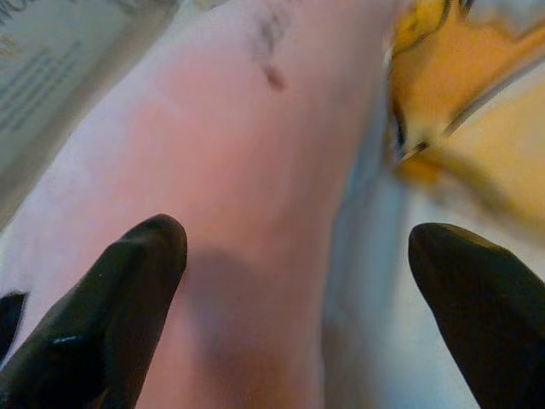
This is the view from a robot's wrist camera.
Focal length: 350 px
* **the spot at pixel (464, 123) depth (from camera):** 19 cm.
* **distance the spot at pixel (464, 123) to the spot at pixel (362, 313):** 11 cm.
* **direct distance the spot at pixel (481, 29)–the spot at pixel (474, 84):** 6 cm.
* **less depth (the spot at pixel (458, 347) vs the spot at pixel (362, 313)):** The spot at pixel (458, 347).
* **depth of the spot at pixel (130, 256):** 7 cm.
